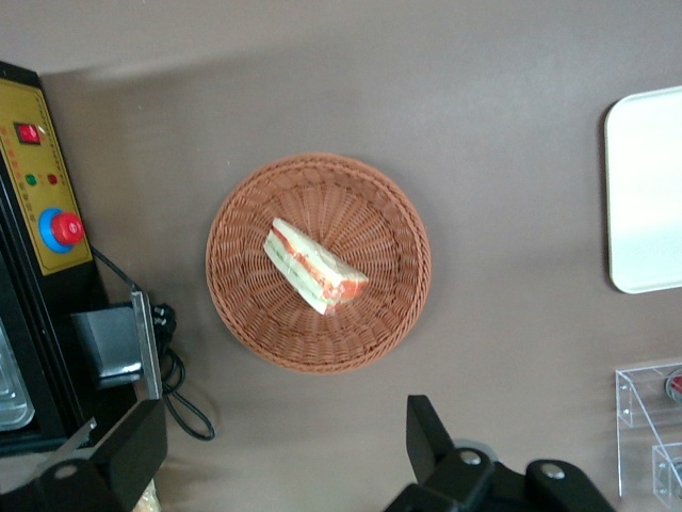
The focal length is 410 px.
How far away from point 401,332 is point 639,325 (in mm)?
356

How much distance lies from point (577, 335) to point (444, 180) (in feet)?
0.992

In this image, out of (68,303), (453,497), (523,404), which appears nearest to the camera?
(453,497)

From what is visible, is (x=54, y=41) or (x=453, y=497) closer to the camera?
(x=453, y=497)

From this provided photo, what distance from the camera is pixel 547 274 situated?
586 millimetres

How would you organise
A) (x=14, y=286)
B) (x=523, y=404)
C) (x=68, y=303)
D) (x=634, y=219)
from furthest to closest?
(x=523, y=404)
(x=634, y=219)
(x=68, y=303)
(x=14, y=286)

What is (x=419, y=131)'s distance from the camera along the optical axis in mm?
550

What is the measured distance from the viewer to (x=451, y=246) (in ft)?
1.911

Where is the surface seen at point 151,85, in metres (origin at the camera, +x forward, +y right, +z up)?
(0.550, -0.257, 0.235)

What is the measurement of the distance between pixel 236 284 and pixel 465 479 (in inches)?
20.18

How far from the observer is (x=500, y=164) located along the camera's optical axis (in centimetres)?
55.6

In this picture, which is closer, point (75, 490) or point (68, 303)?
point (75, 490)

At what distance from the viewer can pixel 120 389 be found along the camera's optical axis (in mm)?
613

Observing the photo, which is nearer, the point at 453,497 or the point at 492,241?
the point at 453,497

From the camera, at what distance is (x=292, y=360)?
57.5cm

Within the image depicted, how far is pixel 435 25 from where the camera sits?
52.2cm

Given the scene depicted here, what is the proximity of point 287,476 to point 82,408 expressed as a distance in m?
0.328

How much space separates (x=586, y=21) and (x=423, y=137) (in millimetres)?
242

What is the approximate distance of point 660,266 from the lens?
576mm

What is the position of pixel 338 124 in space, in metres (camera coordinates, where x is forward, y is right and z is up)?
(0.552, -0.008, 0.183)

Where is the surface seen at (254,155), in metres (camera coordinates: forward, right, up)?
(0.564, -0.123, 0.145)

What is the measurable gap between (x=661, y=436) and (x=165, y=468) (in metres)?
0.786

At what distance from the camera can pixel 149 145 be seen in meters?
0.566
